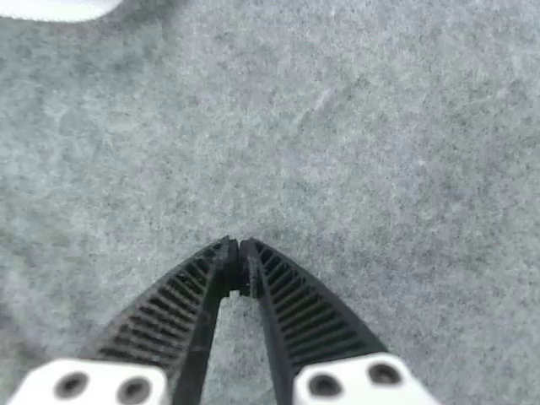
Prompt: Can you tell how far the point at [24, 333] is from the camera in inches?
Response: 5.1 inches

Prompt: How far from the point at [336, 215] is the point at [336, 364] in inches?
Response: 2.8 inches

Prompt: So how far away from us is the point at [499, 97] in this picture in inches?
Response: 6.0 inches

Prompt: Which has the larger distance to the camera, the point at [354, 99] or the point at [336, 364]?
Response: The point at [354, 99]

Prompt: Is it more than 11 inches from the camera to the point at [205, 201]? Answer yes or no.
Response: No

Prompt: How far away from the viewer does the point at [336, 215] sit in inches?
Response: 5.6 inches

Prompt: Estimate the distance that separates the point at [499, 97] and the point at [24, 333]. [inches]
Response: 7.7 inches

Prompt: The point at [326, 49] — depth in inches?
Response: 5.8 inches

